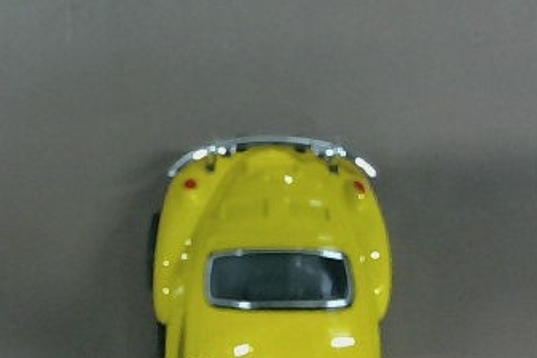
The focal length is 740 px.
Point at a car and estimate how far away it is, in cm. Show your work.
Pixel: (271, 250)
Opposite edges: (163, 353), (380, 353)
Size in pixels = 380 - 163 = 217 px
Actual size ≈ 4.0 cm
Depth = focal length × actual size / size in pixels = 740 × 4.0 / 217 = 13.6 cm
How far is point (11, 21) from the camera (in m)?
0.155
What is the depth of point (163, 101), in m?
0.159
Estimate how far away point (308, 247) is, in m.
0.133
